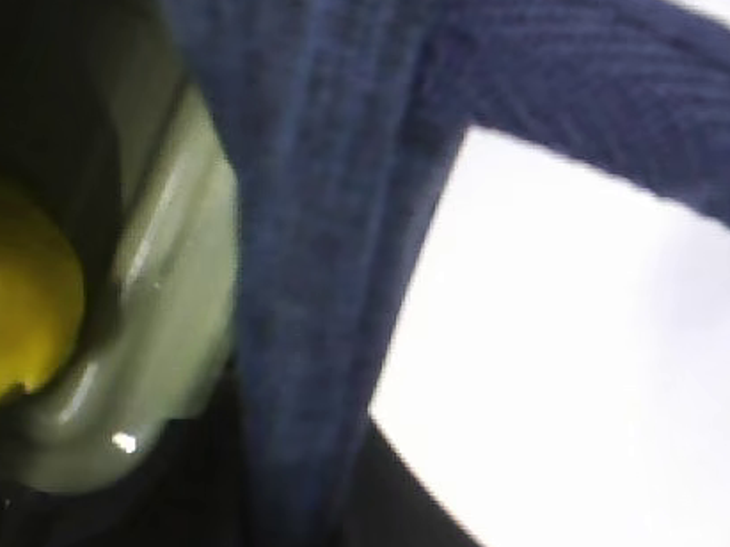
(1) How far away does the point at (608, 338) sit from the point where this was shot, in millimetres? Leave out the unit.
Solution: 298
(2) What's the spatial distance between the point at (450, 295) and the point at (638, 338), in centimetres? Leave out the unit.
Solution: 6.7
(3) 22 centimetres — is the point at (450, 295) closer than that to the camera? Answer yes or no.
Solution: No.
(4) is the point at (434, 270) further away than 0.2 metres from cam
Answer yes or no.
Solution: Yes.
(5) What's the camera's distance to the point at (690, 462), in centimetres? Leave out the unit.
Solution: 31.3
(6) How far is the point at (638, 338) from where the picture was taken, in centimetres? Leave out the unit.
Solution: 30.1
